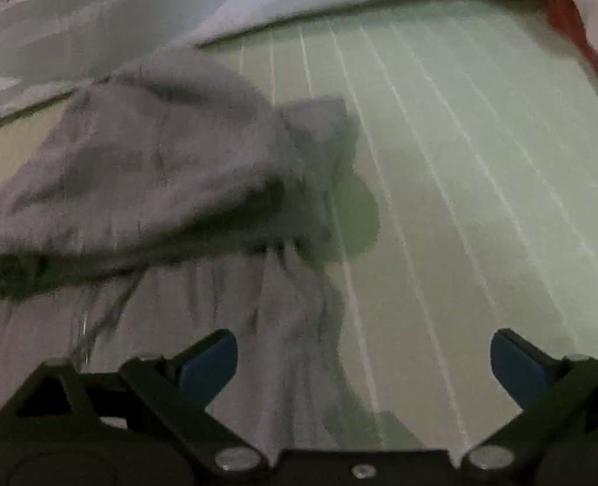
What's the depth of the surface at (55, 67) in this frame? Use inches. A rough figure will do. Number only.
20
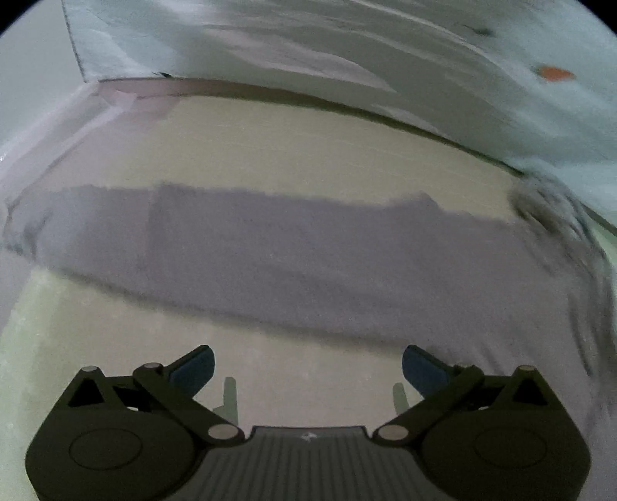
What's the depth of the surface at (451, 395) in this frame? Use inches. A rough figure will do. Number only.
3
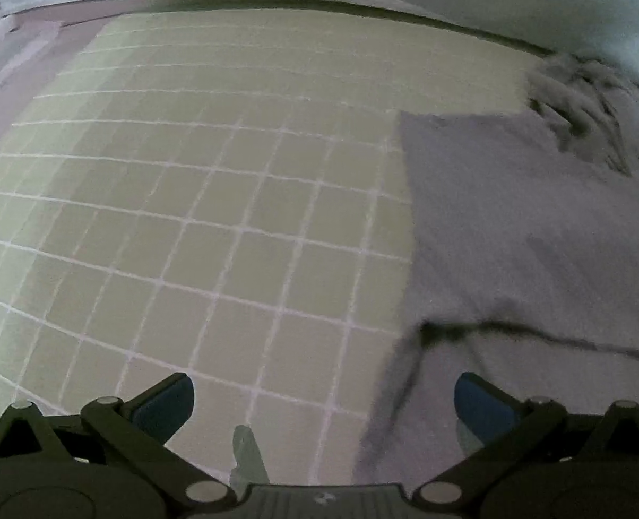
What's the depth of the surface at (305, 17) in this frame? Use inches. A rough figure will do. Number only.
16
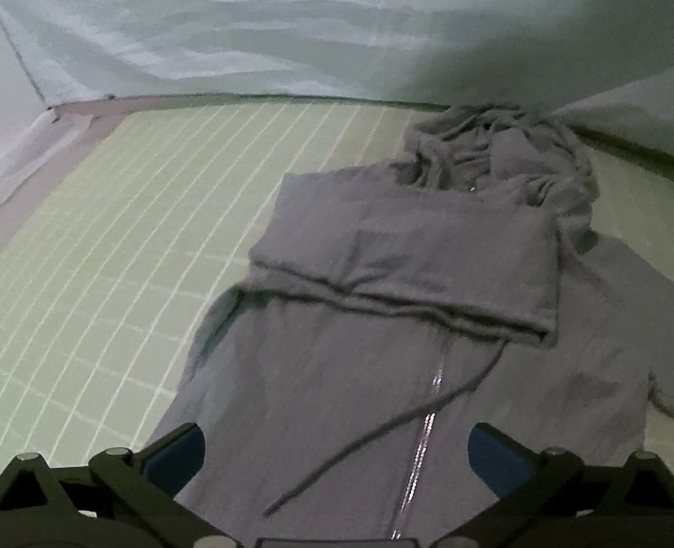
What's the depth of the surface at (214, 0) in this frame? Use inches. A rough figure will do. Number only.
19
